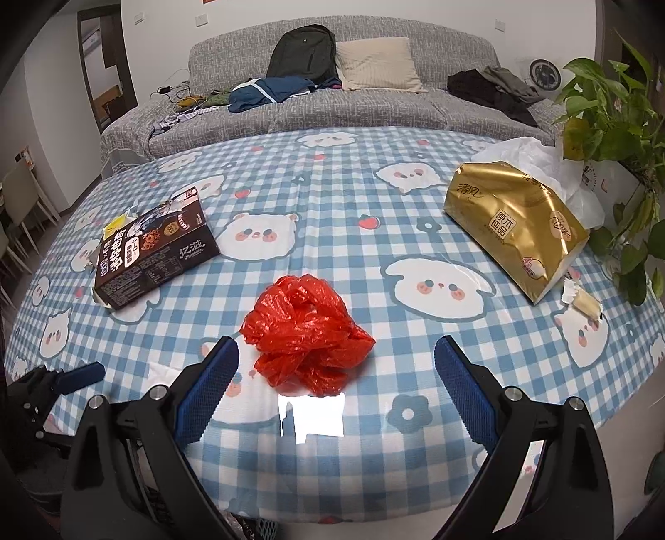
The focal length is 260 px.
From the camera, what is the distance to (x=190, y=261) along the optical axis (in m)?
0.24

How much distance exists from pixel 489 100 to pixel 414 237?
129.4cm

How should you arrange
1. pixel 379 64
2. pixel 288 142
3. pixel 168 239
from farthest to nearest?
pixel 379 64 → pixel 288 142 → pixel 168 239

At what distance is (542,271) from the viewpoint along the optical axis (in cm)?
18.0

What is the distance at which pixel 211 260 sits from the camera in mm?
251

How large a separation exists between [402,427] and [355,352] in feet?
0.22

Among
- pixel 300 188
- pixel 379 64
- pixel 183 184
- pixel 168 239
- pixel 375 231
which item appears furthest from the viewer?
pixel 379 64

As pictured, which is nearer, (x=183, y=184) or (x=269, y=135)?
(x=183, y=184)

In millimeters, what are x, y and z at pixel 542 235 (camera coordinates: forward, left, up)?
(181, -188, 32)

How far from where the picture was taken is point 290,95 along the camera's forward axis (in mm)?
921

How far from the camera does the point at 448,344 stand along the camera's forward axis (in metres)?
0.10

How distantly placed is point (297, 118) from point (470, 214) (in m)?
0.79

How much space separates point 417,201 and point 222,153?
1.276ft

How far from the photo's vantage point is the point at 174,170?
415 millimetres

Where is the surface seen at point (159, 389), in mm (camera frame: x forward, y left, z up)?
(64, 61, -40)

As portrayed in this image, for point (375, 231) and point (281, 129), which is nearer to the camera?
point (375, 231)

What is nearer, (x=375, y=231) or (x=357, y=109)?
(x=375, y=231)

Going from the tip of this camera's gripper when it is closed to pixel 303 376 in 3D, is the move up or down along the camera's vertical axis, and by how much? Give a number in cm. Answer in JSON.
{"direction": "down", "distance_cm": 3.2}

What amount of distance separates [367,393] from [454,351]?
9.1 cm

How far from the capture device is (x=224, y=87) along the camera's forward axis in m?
1.08

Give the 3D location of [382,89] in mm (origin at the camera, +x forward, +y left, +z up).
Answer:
(971, -202, 850)

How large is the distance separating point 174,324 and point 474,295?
282mm

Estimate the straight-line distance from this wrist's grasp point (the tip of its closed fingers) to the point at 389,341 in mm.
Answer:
75

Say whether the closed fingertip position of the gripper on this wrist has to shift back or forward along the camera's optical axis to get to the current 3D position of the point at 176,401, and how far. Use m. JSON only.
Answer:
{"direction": "back", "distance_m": 0.066}

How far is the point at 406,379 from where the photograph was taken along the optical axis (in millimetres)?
170

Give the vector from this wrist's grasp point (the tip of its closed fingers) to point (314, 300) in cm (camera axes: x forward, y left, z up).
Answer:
(2.6, 1.6, 1.8)

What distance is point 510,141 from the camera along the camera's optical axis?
1.044 ft
